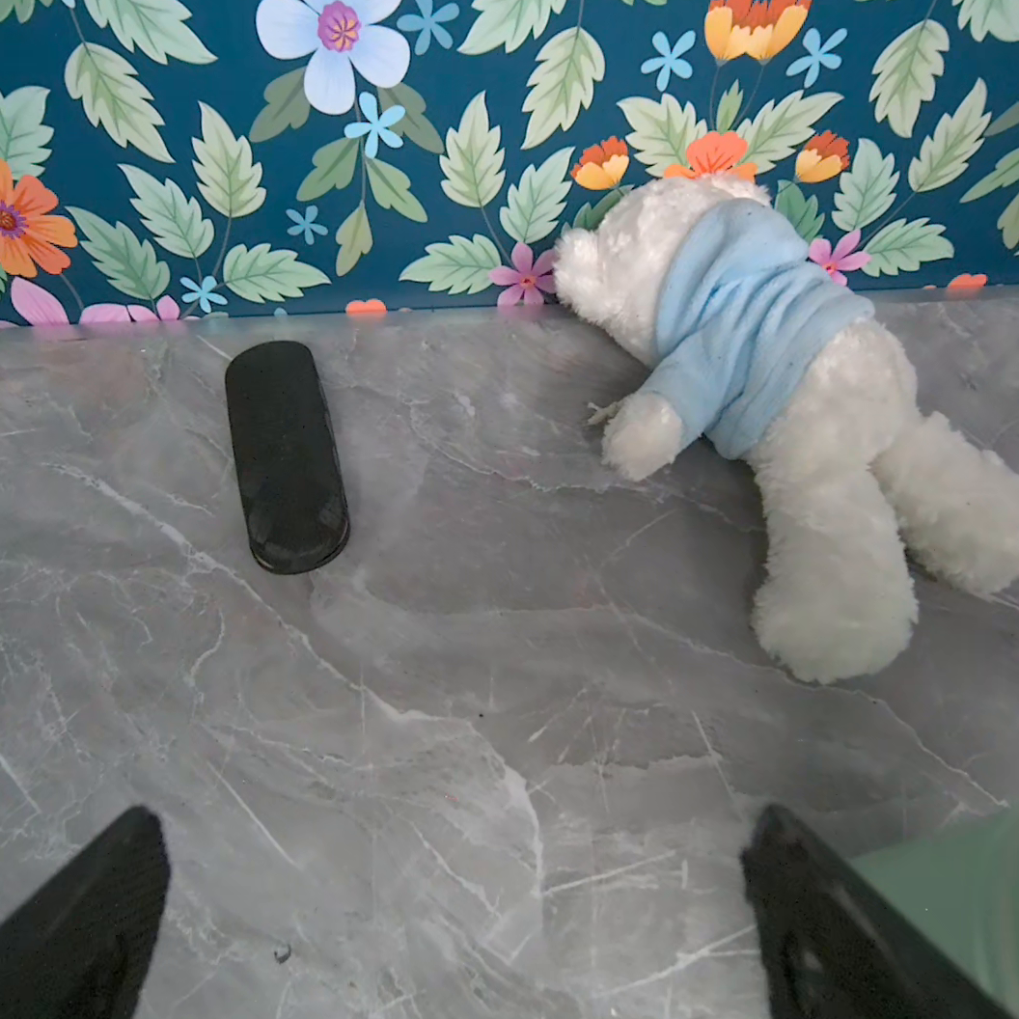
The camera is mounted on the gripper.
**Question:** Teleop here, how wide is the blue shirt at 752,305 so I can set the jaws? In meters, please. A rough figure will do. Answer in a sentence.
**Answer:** Edge to edge, the blue shirt at 752,305 spans 0.12 m.

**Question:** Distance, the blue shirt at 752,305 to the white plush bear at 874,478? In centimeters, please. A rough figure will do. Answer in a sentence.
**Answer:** Between the blue shirt at 752,305 and the white plush bear at 874,478, the distance is 12 cm.

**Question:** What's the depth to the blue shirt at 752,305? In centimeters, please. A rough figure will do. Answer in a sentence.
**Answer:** The blue shirt at 752,305 has a depth from the camera of 35 cm.

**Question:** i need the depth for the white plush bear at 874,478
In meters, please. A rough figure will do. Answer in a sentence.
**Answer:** The range from the camera to the white plush bear at 874,478 is 0.37 m.

